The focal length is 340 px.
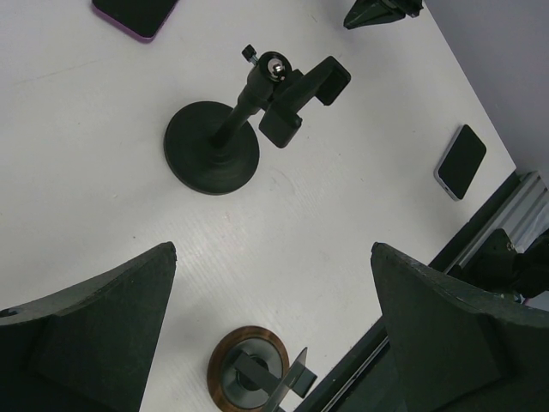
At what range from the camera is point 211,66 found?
0.418 m

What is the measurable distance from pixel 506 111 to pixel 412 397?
0.770 meters

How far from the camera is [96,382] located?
0.084 meters

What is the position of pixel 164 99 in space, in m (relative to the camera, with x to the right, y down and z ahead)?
(-0.128, -0.128, 0.383)

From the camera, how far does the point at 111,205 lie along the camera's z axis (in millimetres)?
338

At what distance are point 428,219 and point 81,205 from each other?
1.578ft

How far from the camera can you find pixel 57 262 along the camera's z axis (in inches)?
12.15

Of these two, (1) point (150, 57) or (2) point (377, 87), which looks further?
(2) point (377, 87)

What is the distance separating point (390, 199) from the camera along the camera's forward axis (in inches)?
19.97

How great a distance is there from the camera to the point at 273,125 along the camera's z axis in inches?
9.20

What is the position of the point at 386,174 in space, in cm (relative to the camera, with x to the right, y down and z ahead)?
(16.8, -5.6, 51.3)

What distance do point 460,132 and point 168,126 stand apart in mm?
511

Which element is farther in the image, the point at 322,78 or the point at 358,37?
the point at 358,37

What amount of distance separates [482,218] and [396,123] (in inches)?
9.61

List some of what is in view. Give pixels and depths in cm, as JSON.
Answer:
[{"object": "stand", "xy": [231, 146], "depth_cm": 38.8}, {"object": "phone", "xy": [135, 14], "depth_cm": 37.7}]

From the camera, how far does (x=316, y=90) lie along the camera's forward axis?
9.83 inches

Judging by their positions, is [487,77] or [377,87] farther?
[487,77]

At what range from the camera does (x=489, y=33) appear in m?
0.638
